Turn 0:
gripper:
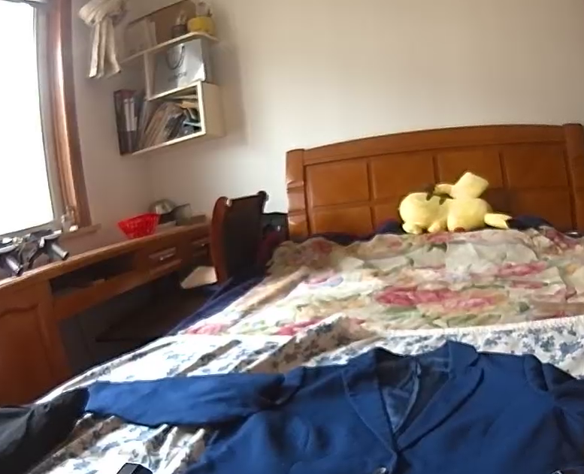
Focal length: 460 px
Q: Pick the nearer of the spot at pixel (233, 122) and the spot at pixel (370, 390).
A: spot at pixel (370, 390)
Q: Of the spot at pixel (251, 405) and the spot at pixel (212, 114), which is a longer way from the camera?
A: spot at pixel (212, 114)
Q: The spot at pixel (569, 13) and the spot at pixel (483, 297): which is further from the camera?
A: spot at pixel (569, 13)
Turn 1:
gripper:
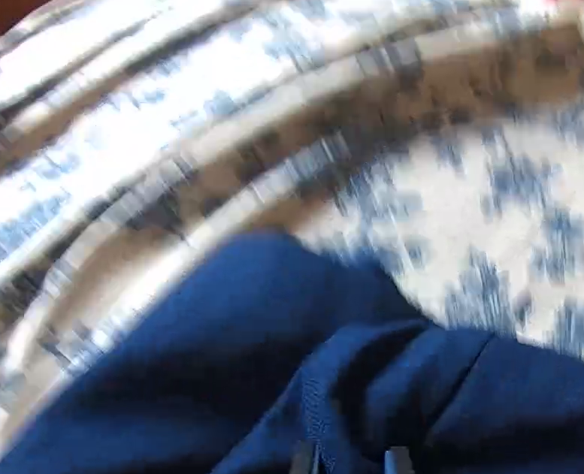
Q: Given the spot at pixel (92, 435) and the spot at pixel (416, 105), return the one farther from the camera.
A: spot at pixel (416, 105)
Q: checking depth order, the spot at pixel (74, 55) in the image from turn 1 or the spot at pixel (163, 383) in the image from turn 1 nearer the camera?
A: spot at pixel (163, 383) in the image from turn 1
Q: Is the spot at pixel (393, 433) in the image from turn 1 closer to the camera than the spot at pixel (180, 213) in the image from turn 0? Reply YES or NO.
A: YES.
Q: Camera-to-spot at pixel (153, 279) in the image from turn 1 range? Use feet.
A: 0.6
